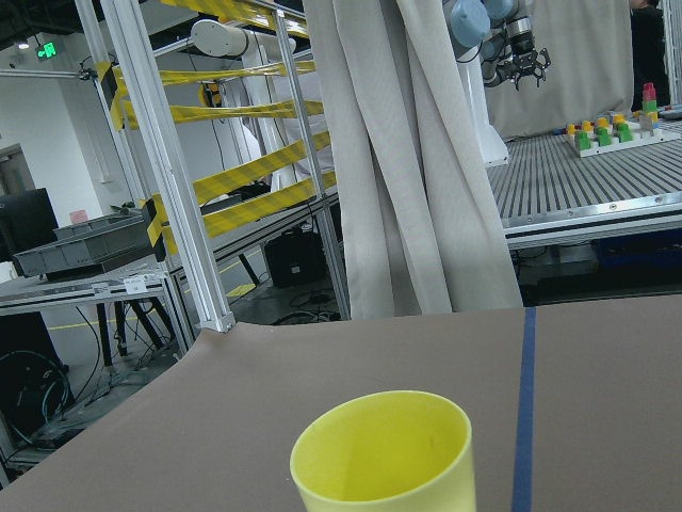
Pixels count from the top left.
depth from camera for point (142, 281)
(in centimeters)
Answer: about 152.5 centimeters
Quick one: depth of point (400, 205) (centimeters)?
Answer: about 105.2 centimeters
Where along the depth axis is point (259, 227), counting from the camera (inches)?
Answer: about 78.7 inches
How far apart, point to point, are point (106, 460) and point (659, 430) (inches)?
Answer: about 16.3 inches
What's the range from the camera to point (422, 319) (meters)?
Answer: about 0.556 meters
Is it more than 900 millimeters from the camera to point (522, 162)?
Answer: yes
